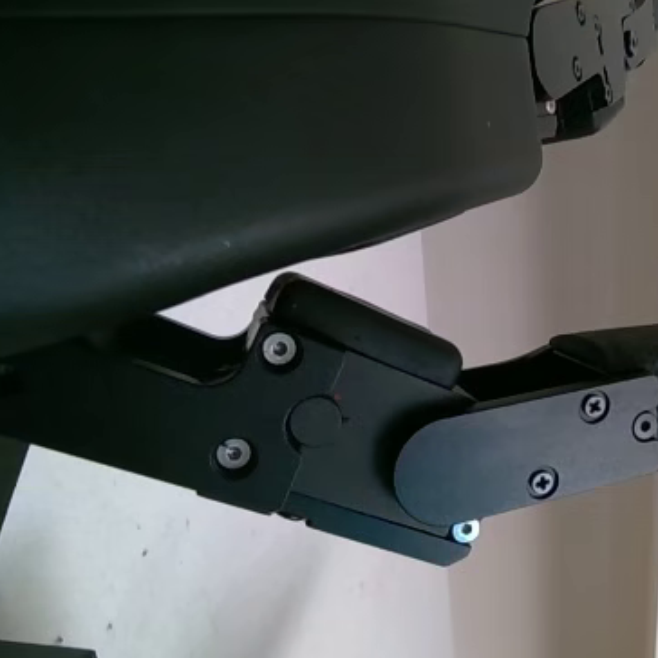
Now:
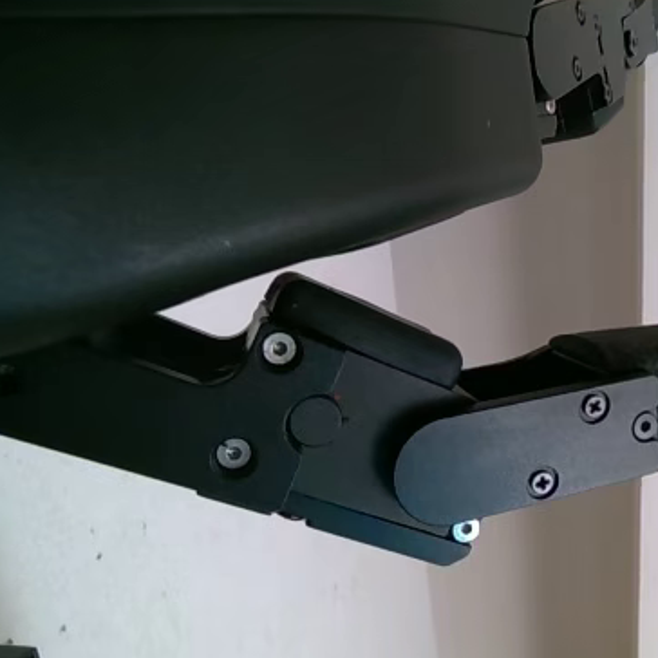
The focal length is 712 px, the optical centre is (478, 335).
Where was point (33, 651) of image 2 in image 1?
[91, 654]
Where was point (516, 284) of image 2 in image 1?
[545, 283]
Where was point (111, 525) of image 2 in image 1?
[156, 521]
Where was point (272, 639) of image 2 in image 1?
[302, 637]
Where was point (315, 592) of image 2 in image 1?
[342, 590]
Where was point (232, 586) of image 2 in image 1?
[266, 584]
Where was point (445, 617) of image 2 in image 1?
[461, 616]
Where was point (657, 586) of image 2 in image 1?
out of view
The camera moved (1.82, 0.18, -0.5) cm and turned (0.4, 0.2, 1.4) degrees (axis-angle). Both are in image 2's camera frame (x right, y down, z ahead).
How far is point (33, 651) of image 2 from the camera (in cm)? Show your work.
Match in image 1: (91, 654)
Lens distortion: small
Corrected for the turn = (91, 654) rotated by (-0.4, -0.2, -1.4) degrees = (95, 670)
Shift in x = 95 - 33 = 62 px
Pixels from centre = 95 - 478 = -383 px
Depth = (focal length · move right - pixels from centre · move ahead) / shift = (712 · 1.82 - (-383) · (-0.5)) / 62 = (1295.84 - 191.5) / 62 = 1104.34 / 62 = 17.8 cm
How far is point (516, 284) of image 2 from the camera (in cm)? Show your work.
Match in image 1: (545, 283)
Lens distortion: small
Corrected for the turn = (545, 283) rotated by (-0.4, -0.2, -1.4) degrees = (541, 286)
Shift in x = 541 - 516 = 25 px
Pixels from centre = 541 - 478 = 63 px
Depth = (focal length · move right - pixels from centre · move ahead) / shift = (712 · 1.82 - 63 · (-0.5)) / 25 = (1295.84 - (-31.5)) / 25 = 1327.34 / 25 = 53.1 cm
